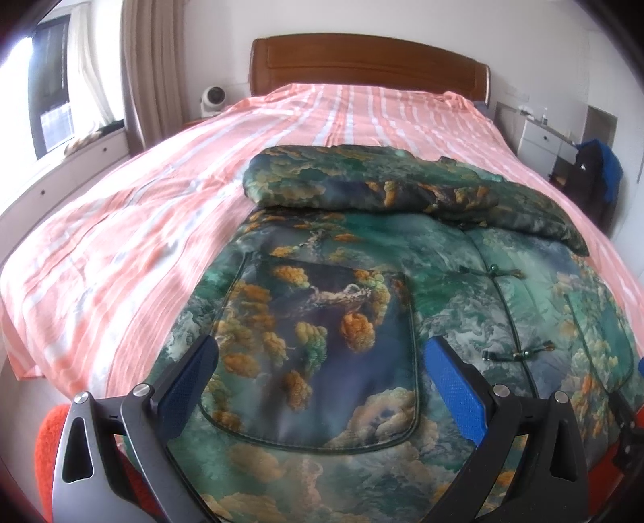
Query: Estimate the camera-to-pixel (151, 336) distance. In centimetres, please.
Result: Maybe 17.2 centimeters.
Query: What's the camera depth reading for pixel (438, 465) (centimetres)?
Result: I'd say 9.8 centimeters.
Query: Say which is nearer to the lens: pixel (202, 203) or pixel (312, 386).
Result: Pixel (312, 386) is closer.
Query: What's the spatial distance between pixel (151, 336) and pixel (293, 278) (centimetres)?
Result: Just about 13.7 centimeters.
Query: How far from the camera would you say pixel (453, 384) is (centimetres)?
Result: Somewhere near 7.5 centimeters.
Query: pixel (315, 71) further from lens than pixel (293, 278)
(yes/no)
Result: Yes
